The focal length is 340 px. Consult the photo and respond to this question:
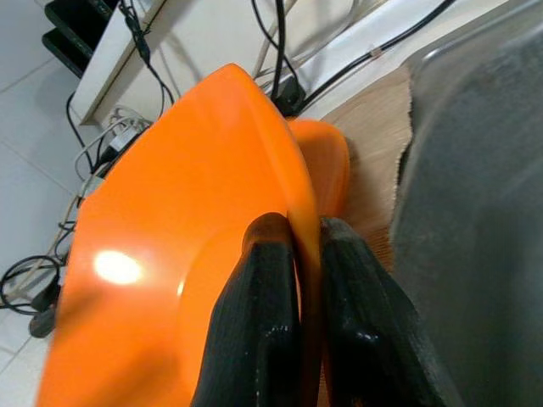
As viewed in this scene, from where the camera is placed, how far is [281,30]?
12.70 inches

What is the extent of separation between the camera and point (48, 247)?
65.1 cm

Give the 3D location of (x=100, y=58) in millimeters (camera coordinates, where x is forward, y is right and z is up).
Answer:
(531, -268, 222)

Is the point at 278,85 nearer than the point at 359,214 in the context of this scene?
No

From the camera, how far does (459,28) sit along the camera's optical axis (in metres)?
0.262

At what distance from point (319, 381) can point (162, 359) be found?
0.166 m

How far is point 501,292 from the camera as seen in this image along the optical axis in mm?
231

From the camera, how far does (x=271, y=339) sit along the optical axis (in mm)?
57

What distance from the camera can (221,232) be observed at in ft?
0.663

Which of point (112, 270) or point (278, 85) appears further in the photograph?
point (278, 85)

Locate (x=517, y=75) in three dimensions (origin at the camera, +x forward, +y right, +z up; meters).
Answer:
(0.215, 0.158, 0.079)

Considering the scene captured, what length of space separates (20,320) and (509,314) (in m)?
0.749

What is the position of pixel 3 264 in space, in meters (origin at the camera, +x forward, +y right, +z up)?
(0.616, -0.488, -0.119)

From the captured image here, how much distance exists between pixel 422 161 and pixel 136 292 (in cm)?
20.0

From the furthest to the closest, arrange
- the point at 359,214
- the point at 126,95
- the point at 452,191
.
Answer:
the point at 126,95, the point at 452,191, the point at 359,214

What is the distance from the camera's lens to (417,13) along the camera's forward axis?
12.51 inches

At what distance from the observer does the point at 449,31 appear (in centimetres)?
27.7

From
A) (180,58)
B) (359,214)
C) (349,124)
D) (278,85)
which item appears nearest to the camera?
(359,214)

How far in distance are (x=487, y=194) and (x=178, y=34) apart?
0.415m

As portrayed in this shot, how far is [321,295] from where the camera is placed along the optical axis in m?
0.071

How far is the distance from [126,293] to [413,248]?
181 mm

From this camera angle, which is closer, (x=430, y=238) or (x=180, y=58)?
(x=430, y=238)
